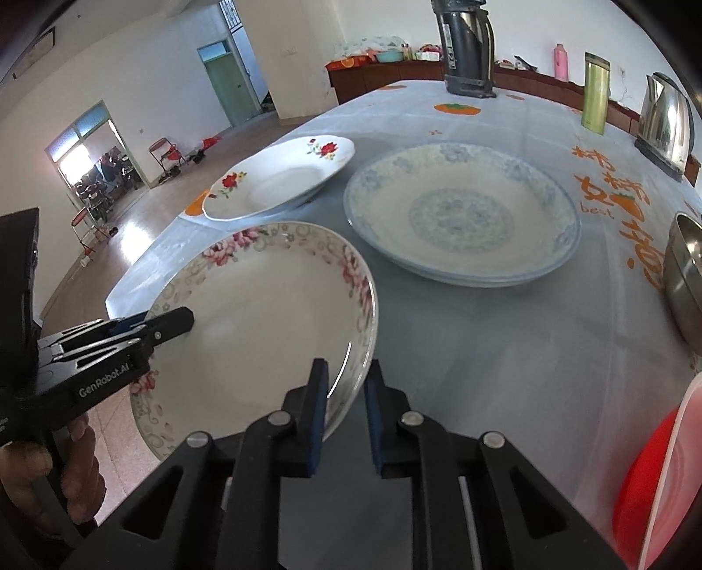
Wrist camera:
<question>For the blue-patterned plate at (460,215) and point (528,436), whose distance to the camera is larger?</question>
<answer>the blue-patterned plate at (460,215)</answer>
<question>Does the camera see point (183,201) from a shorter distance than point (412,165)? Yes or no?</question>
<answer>no</answer>
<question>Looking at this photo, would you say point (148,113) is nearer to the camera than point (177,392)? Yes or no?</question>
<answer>no</answer>
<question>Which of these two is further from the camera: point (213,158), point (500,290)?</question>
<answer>point (213,158)</answer>
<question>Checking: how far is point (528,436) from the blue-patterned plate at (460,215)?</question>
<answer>6.3 inches</answer>
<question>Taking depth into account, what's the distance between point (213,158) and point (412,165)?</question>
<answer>174.0 inches</answer>
